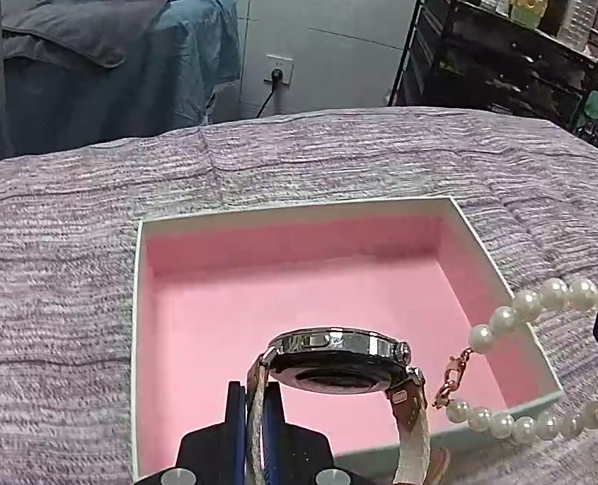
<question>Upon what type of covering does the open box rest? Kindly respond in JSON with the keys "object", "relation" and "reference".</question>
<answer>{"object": "open box", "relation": "on", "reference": "greyish-purple textured fabric"}</answer>
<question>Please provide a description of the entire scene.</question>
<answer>A gripper holds a wristwatch by its pale strap above an open, shallow box with a pink interior and white edges, and a string of pearl-like beads is visible at the right. The box rests on a surface covered with a greyish-purple textured fabric. In the background are a blue-green draped surface, a wall socket with a black plug, and a dark unit of drawers or shelves.</answer>
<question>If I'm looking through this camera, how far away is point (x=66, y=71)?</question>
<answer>Somewhere near 63.3 cm.</answer>
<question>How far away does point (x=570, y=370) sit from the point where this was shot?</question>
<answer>I'd say 23.7 cm.</answer>
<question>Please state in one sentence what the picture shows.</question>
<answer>The picture shows a wristwatch held by a gripper over an open box with a pink interior, with a string of pearl-like beads at the right.</answer>
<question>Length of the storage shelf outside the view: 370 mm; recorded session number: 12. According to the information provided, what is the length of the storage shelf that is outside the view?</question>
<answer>370 mm</answer>
